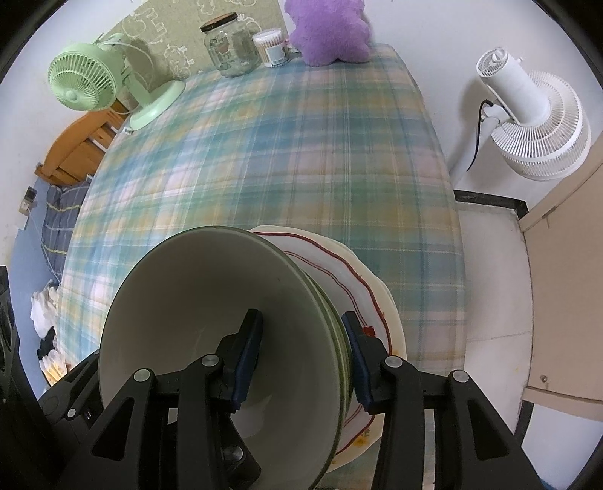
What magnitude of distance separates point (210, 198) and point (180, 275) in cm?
17.0

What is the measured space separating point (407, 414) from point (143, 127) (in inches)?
24.34

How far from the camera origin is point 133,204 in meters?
0.29

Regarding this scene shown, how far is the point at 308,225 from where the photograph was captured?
0.713 feet

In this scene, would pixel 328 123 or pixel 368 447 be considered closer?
pixel 368 447

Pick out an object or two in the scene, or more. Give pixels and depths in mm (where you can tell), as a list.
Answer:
- white floor fan [535, 124]
- plaid tablecloth [302, 151]: 247 mm

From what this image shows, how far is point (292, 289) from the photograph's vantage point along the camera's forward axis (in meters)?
0.08

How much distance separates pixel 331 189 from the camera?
224 mm

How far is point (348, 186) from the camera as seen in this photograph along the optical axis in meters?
0.22

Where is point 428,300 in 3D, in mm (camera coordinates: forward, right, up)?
(175, 110, -36)

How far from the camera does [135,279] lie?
10.2 cm

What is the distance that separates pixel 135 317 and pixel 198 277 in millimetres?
47

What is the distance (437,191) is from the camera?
0.20 meters

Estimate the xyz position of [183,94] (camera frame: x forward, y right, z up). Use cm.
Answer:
(38.0, -26.4, 37.0)

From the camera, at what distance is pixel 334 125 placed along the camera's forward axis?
25.0cm

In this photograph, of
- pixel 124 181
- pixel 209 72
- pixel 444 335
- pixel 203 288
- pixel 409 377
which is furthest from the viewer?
pixel 209 72

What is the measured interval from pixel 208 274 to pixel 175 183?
240mm

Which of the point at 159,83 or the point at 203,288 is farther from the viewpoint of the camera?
the point at 159,83
